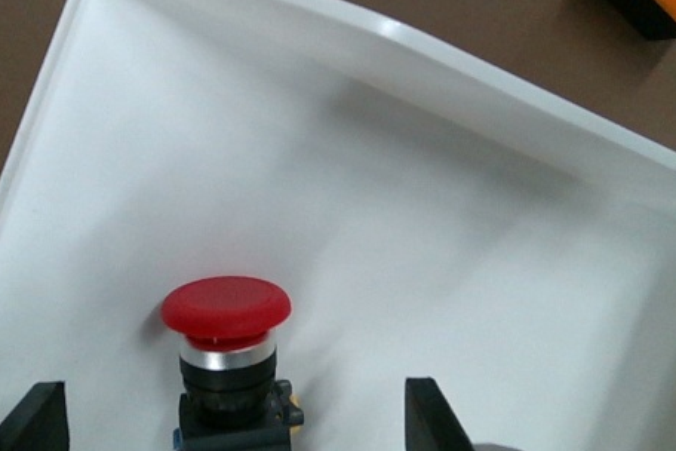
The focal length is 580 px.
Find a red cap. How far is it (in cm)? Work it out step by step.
Location: (221, 312)
Edge pixels: (162, 313), (288, 313)
Size in pixels = 288 - 162 = 126 px
Physical size ~ 3.9 cm
Depth = focal length * physical size / size in pixels = 580 * 3.9 / 126 = 18.0 cm
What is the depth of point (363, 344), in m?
0.208
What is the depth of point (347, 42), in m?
0.150
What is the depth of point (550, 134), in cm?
16.6
